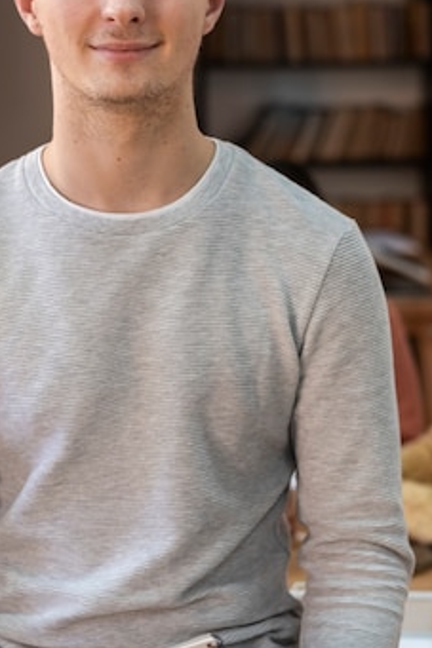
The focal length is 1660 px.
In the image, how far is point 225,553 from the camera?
4.97ft

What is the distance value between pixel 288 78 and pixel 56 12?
18.9 ft

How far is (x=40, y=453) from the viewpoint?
4.93 feet

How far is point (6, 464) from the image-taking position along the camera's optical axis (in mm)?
1525

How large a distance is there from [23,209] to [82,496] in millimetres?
271

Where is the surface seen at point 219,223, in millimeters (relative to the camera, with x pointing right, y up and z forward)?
(3, 92, 1515)

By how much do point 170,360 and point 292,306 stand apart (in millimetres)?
120

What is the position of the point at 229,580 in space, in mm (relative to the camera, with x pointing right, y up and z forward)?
(13, -239, 1535)

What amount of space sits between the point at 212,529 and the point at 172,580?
6 cm

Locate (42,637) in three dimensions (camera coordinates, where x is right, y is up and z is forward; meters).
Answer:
(-0.16, -0.29, 1.53)

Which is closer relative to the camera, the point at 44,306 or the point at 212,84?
the point at 44,306

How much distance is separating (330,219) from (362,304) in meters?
0.08

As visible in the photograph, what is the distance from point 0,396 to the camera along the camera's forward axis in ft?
4.90

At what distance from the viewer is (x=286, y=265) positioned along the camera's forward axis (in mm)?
1497

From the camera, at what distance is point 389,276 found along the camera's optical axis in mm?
5453

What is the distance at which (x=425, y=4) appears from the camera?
6921 mm

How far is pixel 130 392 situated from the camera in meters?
1.49

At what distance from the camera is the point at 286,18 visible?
6863 mm

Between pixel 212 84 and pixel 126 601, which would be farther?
pixel 212 84

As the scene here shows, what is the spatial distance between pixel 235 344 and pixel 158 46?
27 centimetres

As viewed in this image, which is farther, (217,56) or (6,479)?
(217,56)
